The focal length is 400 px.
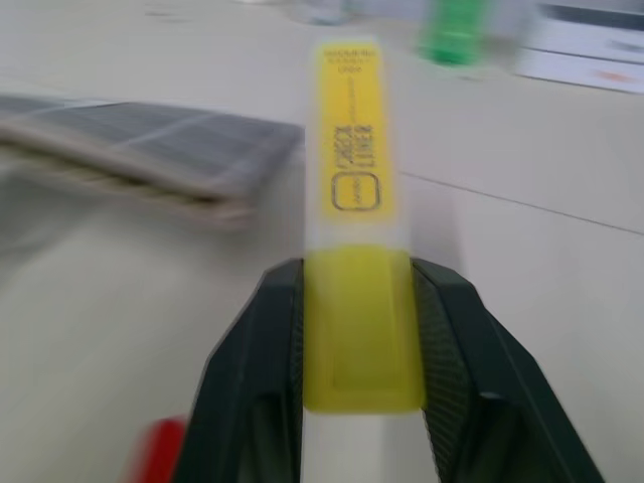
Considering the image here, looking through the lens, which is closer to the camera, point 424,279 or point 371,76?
point 424,279

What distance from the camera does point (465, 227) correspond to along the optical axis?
22.4 centimetres

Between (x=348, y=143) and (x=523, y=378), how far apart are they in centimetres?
6.7

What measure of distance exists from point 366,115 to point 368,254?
0.042 m

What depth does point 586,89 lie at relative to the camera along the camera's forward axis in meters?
0.369

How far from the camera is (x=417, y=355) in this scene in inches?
3.10

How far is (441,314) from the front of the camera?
6.9 centimetres

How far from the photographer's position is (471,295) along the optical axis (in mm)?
73

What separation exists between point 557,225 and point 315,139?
0.189 metres

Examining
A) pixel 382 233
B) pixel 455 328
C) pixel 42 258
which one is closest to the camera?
pixel 455 328

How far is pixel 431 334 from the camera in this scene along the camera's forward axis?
7.4 cm

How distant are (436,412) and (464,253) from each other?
0.497 ft

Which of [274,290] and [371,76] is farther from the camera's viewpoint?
[371,76]

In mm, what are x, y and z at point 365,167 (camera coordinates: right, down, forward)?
(12, -18, 99)

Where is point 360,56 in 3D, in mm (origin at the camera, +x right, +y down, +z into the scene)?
(13, -54, 117)

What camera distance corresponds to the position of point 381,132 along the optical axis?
104 mm

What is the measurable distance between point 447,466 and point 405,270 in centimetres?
3.7

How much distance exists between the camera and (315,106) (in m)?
0.108

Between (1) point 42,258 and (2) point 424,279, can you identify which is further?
(1) point 42,258

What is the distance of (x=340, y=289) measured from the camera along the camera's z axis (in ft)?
0.276

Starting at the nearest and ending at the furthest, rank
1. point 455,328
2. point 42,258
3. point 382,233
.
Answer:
1. point 455,328
2. point 382,233
3. point 42,258

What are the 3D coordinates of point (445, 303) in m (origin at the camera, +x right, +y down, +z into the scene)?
(0.023, 0.011, 0.071)
